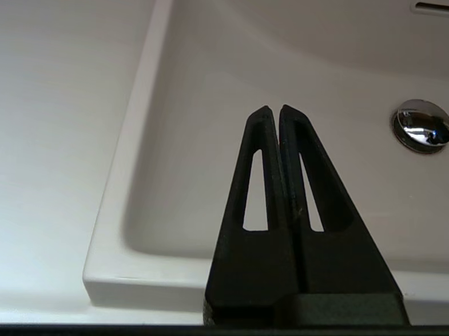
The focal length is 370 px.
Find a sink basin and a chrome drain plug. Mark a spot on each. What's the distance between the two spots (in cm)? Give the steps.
Sink basin: pixel (337, 38), depth: about 44.8 cm
Chrome drain plug: pixel (421, 122), depth: about 43.1 cm
Offset across the image: about 14.0 cm
Depth offset = 44.8 - 43.1 = 1.7 cm
Straight-line distance = sqrt(offset across the image^2 + depth offset^2) = sqrt(14.0^2 + 1.7^2) = 14.1 cm
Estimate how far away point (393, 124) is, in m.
0.443
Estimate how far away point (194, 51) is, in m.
0.372
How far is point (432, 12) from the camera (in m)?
0.423
